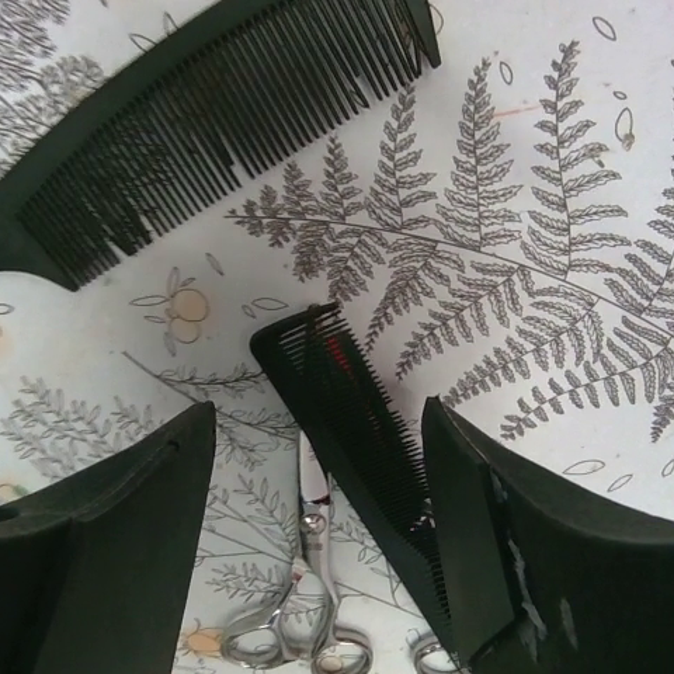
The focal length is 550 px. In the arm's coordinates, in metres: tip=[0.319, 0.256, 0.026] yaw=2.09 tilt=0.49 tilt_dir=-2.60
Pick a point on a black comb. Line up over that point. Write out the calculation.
Black comb: at (309, 354)
Going straight down, the gripper lands at: (319, 392)
Error right in the picture ≈ -0.003 m
Error up in the picture ≈ 0.012 m
Picture right, in the arm's axes = (cos(yaw), sin(yaw)) = (cos(2.09), sin(2.09)) = (-0.496, 0.868)
Picture up, in the arm's axes = (-sin(yaw), cos(yaw)) = (-0.868, -0.496)
Move = error right × picture right + error up × picture up = -0.003 × (-0.496, 0.868) + 0.012 × (-0.868, -0.496) = (-0.009, -0.009) m
Target = tip + move = (0.319, 0.256) + (-0.009, -0.009) = (0.310, 0.247) m
Length of the move = √((-0.009)² + (-0.009)²) = 0.013 m
Lined up before moving (within 0.02 m)? 0.013 < 0.02, so yes
